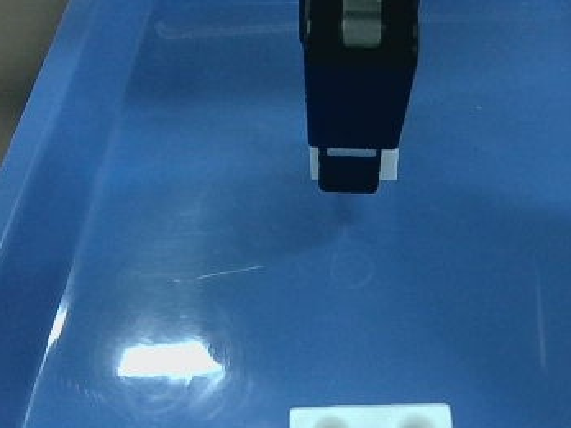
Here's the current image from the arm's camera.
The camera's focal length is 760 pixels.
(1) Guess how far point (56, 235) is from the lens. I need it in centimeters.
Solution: 29.8 cm
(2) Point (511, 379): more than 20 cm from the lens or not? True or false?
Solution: true
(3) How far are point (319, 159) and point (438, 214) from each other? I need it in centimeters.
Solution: 5.7 cm
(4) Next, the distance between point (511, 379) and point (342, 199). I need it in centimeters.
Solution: 9.5 cm
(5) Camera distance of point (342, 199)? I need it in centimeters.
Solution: 30.1 cm
